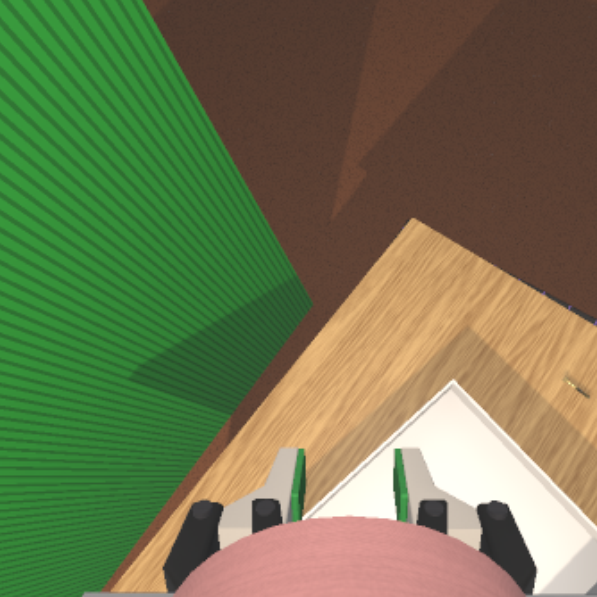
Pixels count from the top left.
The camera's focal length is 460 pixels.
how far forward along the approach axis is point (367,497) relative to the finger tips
Approx. 20.5 centimeters

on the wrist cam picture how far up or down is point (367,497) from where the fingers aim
20.6 centimeters down

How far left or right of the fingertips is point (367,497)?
1.6 centimeters to the right

